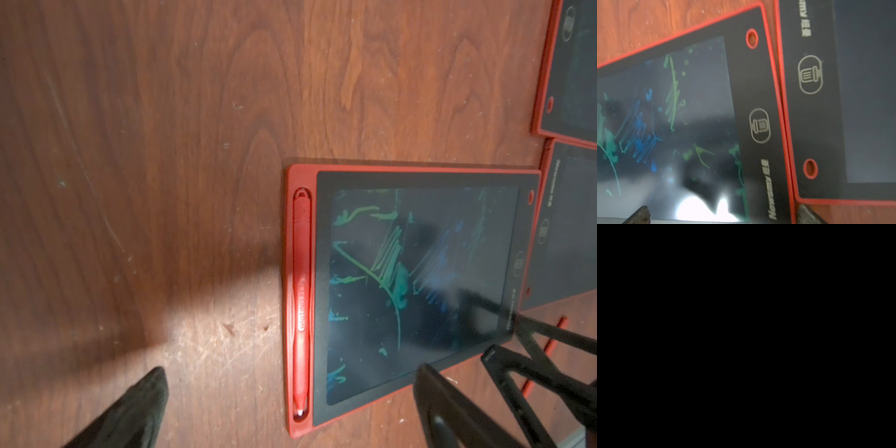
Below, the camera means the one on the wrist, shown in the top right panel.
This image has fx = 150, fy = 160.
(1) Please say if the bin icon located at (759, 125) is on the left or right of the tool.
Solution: Right.
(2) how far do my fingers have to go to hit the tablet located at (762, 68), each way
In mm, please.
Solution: Right: 22 mm, up: 79 mm and forward: 37 mm.
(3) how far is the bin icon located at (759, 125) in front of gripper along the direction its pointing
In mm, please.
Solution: Around 24 mm.
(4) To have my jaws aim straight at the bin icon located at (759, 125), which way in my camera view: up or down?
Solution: Up.
